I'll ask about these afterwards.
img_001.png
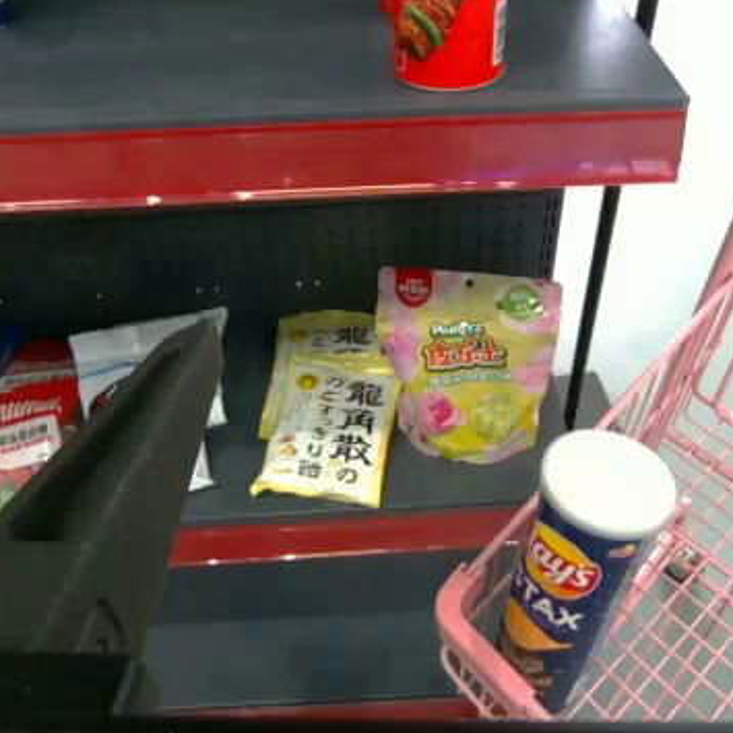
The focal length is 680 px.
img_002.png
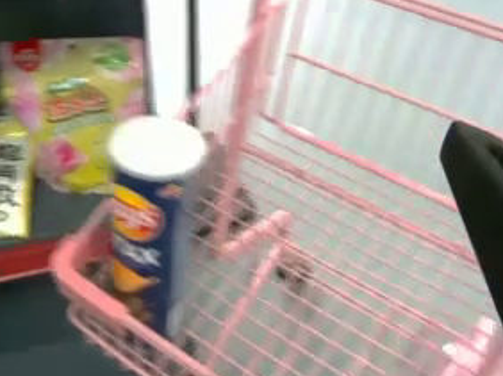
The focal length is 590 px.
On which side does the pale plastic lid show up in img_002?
left

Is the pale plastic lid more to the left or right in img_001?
right

